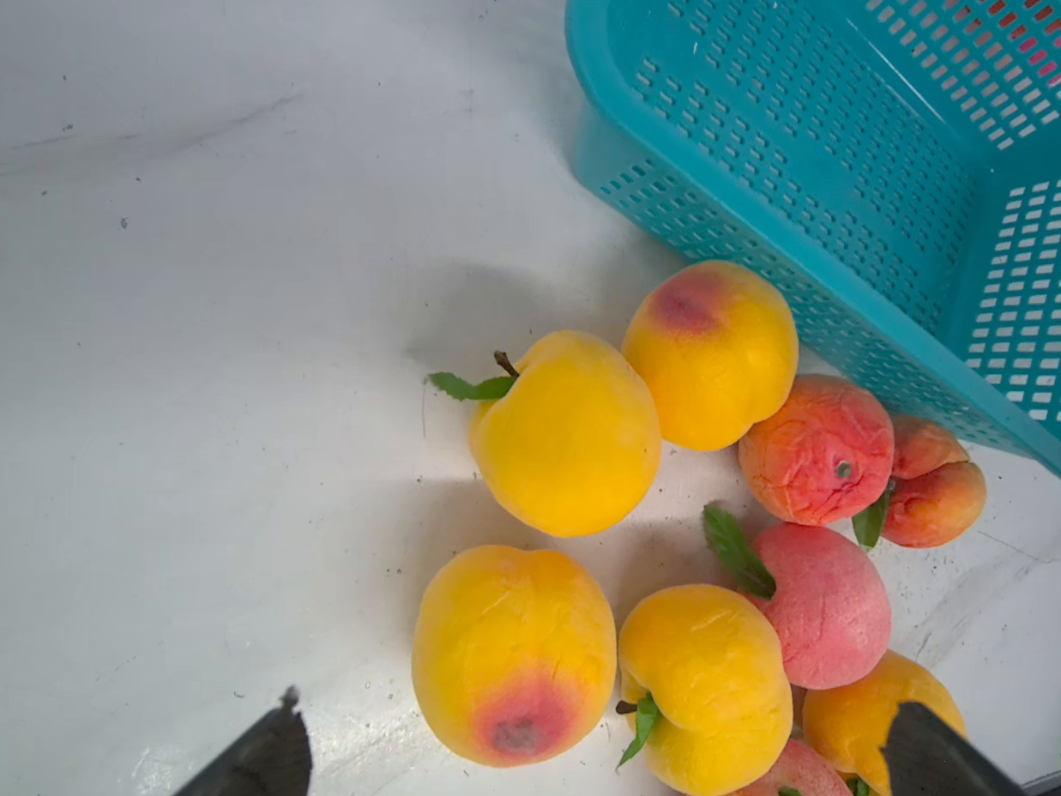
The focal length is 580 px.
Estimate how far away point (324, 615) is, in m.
0.23
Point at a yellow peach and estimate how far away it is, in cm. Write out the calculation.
Pixel: (696, 641)
Edges: (654, 700), (783, 669)
Apparent span = √((783 - 654)² + (700 - 669)²) = 133 px
True span ≈ 5.5 cm
Distance from the camera = focal length × true span / apparent span = 580 × 5.5 / 133 = 24.0 cm
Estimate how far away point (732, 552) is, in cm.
29.6
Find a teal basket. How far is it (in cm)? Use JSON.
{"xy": [891, 80], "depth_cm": 37.5}
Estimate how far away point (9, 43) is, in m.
0.20
